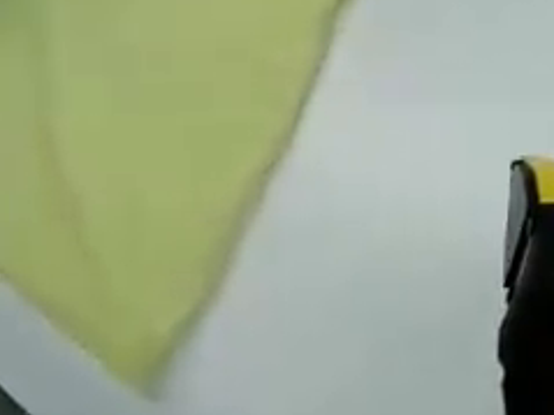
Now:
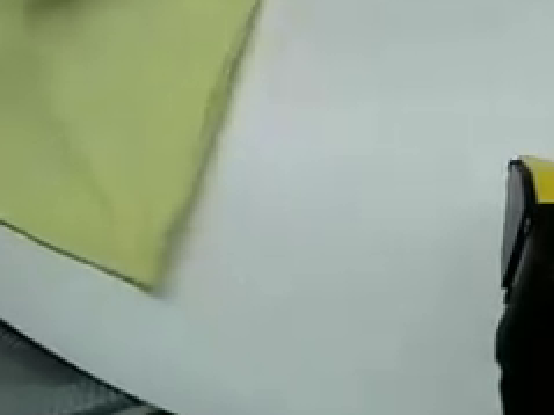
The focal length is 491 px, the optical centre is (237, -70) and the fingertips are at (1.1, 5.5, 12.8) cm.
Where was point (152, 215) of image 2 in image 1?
[159, 315]
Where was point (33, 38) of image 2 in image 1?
[49, 36]
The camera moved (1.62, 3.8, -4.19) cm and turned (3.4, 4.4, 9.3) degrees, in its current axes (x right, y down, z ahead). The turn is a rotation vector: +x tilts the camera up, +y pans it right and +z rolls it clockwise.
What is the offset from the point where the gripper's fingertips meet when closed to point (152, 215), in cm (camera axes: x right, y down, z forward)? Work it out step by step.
Match in image 1: (159, 315)
Lens distortion: too large to triangulate
Estimated depth: about 16.5 cm
Right of the camera: about -3.3 cm
Down from the camera: about 11.0 cm
Offset = (right, down, depth) - fingertips = (-3.3, 11.0, 16.5) - (1.1, 5.5, 12.8) = (-4.4, 5.5, 3.7) cm
Between the fingers? no
